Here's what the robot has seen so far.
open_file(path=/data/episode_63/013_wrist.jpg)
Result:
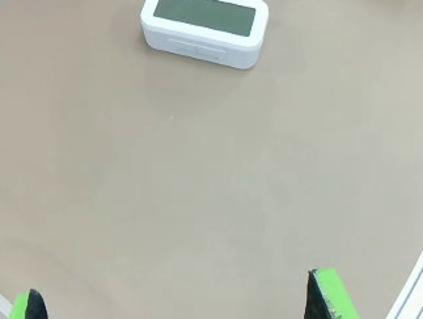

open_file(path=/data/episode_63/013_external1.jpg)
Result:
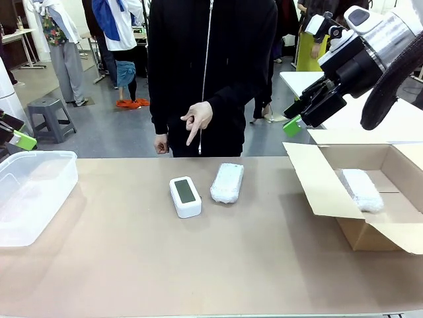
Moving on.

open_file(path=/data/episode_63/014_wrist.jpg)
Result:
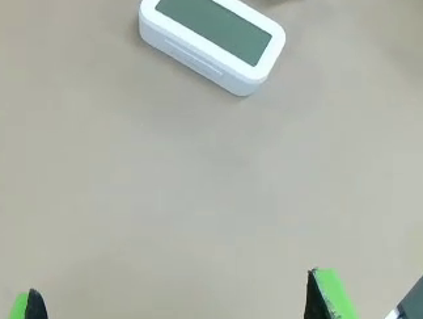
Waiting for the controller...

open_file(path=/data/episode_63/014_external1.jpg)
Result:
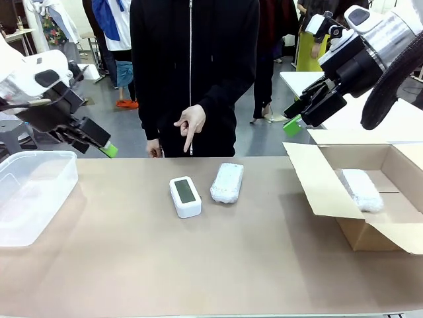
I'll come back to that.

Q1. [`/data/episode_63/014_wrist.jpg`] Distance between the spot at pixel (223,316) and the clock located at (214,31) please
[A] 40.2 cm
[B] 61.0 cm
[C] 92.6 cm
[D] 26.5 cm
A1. D

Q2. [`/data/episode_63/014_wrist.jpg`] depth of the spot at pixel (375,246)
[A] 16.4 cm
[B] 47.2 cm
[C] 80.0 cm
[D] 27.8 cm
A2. B

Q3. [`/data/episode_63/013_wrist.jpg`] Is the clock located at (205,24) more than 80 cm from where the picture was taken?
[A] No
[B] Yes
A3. A

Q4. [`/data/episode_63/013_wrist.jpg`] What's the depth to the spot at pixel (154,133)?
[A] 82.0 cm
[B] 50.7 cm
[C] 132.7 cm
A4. B

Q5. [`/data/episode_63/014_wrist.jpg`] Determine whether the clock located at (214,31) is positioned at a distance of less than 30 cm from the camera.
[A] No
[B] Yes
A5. A

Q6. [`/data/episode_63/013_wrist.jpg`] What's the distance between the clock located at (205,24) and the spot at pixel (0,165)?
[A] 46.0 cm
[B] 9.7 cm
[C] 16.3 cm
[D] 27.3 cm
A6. D

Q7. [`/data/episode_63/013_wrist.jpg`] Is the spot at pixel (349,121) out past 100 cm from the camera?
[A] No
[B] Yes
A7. A

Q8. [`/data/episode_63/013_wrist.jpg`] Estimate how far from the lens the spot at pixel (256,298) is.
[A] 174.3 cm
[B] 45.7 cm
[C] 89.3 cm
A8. B

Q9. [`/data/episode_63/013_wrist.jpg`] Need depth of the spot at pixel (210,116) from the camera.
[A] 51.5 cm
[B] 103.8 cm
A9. A

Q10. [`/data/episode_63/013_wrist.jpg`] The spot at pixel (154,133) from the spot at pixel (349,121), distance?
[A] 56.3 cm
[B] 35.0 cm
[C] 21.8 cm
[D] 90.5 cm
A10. C

